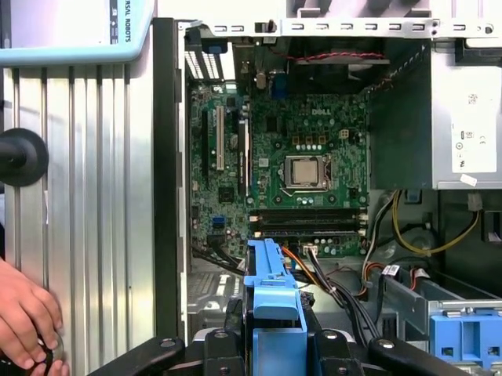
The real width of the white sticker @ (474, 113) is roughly 4.3 cm.
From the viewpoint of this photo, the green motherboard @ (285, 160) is 42.5 cm away.
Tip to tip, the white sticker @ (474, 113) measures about 8.0 cm.
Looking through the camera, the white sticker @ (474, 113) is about 29.1 cm away.
